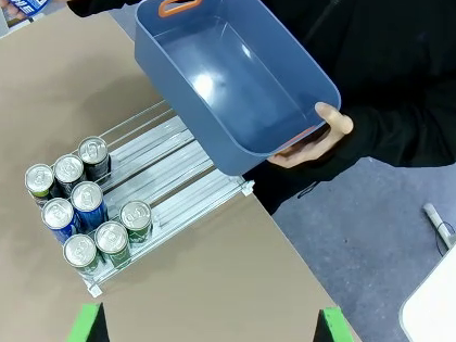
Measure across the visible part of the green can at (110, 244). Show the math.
Physical size ≈ 4.6 cm
Opposite edges: (98, 246), (127, 243)
Size in pixels = sqrt((127 - 98)^2 + (246 - 243)^2) = 29 px
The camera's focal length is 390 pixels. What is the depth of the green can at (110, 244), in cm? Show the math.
Depth = focal length * physical size / size in pixels = 390 * 4.6 / 29 = 61.9 cm
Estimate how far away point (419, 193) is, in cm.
194.7
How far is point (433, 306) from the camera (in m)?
0.788
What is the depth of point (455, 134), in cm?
56.2
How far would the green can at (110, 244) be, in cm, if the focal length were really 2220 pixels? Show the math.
Depth = focal length * physical size / size in pixels = 2220 * 4.6 / 29 = 352.1 cm
